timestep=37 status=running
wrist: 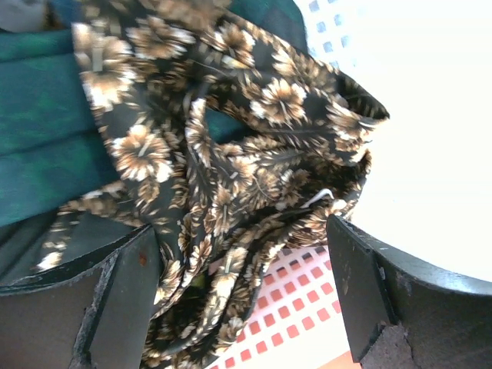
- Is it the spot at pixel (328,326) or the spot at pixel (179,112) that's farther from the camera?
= spot at pixel (328,326)
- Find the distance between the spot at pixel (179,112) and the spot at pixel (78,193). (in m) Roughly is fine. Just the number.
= 0.06
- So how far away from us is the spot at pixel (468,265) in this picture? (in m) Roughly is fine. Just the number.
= 0.32
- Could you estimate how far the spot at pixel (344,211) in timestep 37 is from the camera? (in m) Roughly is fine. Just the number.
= 0.18
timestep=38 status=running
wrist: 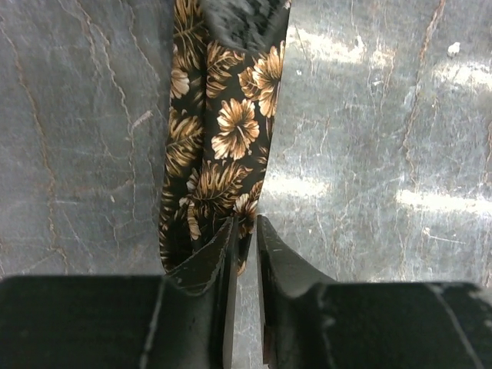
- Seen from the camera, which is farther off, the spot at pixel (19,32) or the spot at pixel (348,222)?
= spot at pixel (348,222)
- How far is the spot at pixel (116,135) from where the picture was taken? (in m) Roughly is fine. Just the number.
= 0.13
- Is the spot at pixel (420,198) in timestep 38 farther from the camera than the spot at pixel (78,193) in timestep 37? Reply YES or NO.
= YES
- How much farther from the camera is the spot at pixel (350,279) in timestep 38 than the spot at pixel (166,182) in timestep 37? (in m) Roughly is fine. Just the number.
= 0.05
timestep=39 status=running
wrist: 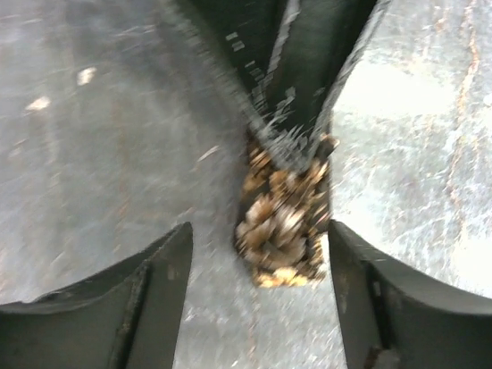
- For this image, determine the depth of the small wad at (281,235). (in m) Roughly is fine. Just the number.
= 0.15
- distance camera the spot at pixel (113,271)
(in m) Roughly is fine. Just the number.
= 0.09
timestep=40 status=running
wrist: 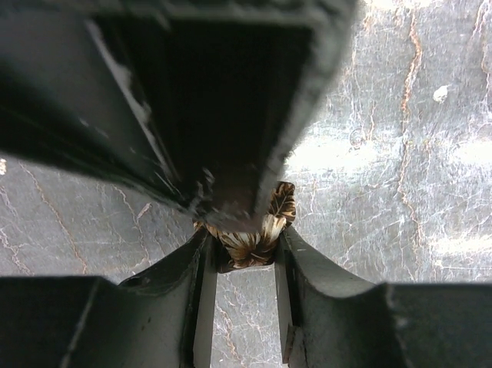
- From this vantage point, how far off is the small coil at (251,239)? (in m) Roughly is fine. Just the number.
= 0.12
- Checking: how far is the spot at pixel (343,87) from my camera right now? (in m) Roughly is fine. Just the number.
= 0.13
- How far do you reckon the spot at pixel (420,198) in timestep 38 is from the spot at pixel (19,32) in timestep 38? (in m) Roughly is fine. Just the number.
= 0.20
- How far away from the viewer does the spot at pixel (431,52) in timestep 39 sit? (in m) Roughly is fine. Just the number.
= 0.17
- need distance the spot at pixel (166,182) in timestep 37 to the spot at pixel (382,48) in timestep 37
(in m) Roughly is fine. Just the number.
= 0.20
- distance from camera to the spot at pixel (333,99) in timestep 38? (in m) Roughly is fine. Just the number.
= 0.14
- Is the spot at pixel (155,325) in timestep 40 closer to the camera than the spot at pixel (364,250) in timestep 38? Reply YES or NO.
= YES
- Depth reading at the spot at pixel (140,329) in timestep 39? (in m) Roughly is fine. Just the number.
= 0.09
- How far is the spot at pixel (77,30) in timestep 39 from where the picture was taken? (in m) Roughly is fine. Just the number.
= 0.16
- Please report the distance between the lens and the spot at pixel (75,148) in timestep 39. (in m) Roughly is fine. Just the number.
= 0.17
